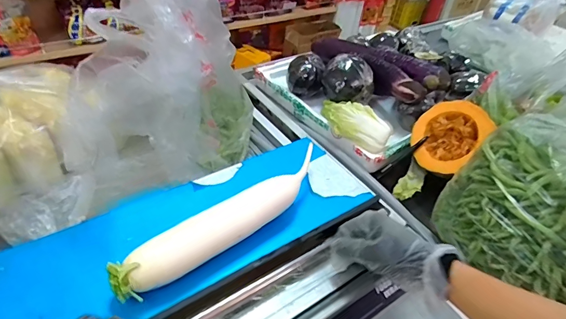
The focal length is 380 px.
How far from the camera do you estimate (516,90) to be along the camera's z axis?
884mm

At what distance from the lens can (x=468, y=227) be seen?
2.060ft

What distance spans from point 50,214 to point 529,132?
2.608 ft

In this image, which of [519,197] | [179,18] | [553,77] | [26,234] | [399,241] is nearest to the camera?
[399,241]

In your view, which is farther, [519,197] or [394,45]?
[394,45]

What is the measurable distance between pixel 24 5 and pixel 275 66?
1238 millimetres

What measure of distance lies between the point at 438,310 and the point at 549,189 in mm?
311

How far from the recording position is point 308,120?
0.952 metres

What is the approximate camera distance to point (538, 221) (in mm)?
551

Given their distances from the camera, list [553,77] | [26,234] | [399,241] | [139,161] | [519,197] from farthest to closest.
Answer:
[553,77]
[139,161]
[26,234]
[519,197]
[399,241]

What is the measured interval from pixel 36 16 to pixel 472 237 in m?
2.034

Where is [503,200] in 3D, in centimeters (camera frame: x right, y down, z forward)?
(34.2, 6.3, 59.4)

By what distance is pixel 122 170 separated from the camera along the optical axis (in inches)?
30.33

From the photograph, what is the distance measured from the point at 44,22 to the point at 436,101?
71.05 inches

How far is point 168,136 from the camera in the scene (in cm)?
65.4

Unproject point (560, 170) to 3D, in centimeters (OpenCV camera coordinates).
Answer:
(38.5, 1.5, 53.3)

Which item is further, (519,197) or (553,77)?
(553,77)

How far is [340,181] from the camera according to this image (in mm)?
598

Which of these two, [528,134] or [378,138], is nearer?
[528,134]

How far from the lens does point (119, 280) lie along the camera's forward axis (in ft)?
1.298

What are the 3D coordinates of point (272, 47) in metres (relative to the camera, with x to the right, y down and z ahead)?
(-0.071, -0.787, 2.683)

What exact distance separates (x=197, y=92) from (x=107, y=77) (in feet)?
0.432

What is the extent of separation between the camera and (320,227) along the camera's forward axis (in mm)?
519
